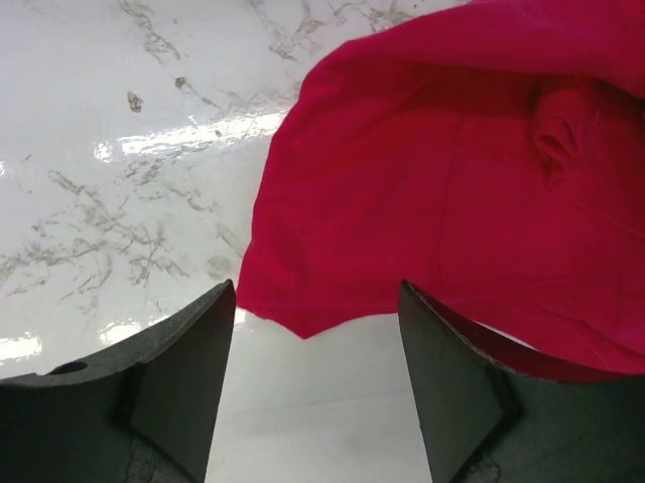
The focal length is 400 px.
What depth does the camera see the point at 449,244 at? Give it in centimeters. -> 19.8 cm
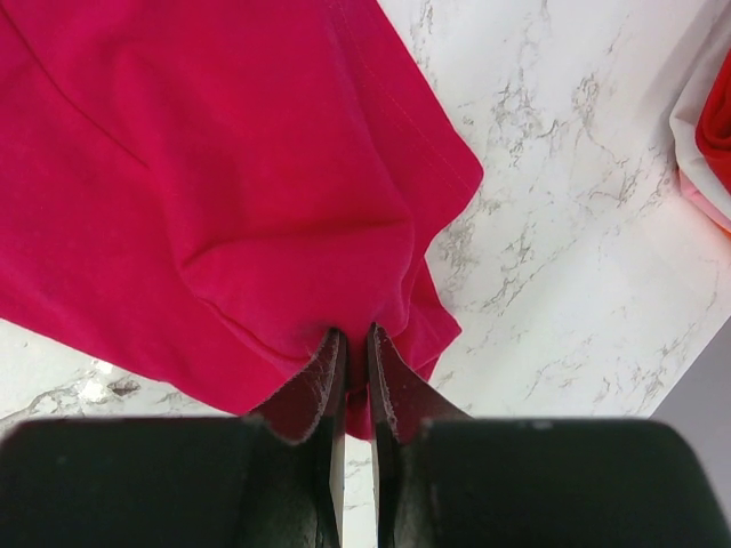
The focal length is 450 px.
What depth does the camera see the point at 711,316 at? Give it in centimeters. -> 34.0 cm
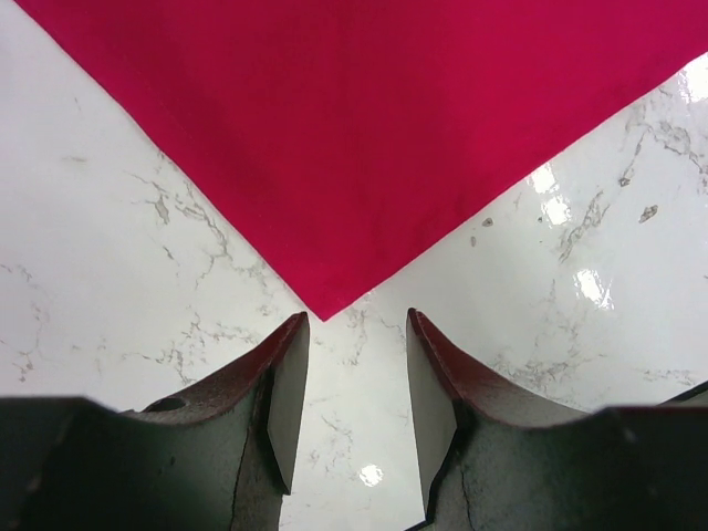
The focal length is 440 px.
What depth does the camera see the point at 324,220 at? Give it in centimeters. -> 20.9 cm
